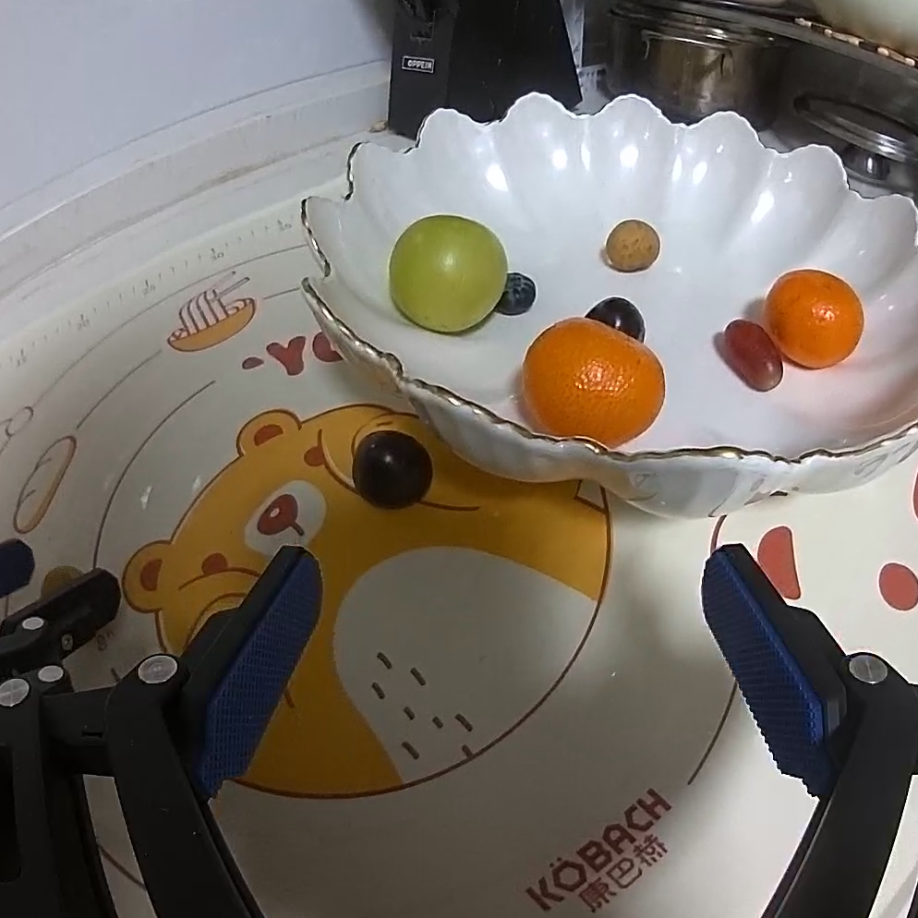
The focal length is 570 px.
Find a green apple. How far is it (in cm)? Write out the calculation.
Location: (448, 272)
Endpoints: (390, 255), (503, 293)
Size in the image = √((503 − 390)² + (293 − 255)²) = 119 px
Real size ≈ 4.9 cm
Distance from the camera = focal length × real size / size in the image = 570 × 4.9 / 119 = 23.5 cm
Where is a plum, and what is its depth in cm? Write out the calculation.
Location: (392, 467)
Endpoints: (353, 469), (432, 469)
Size in the image = 432 − 353 = 79 px
Real size ≈ 2.7 cm
Distance from the camera = focal length × real size / size in the image = 570 × 2.7 / 79 = 19.5 cm
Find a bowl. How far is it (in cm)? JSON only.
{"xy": [686, 193], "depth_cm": 31.3}
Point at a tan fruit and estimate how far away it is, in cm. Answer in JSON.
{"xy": [633, 242], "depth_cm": 26.8}
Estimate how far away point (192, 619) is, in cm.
15.8
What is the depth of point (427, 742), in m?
0.14
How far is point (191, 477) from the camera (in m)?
0.20
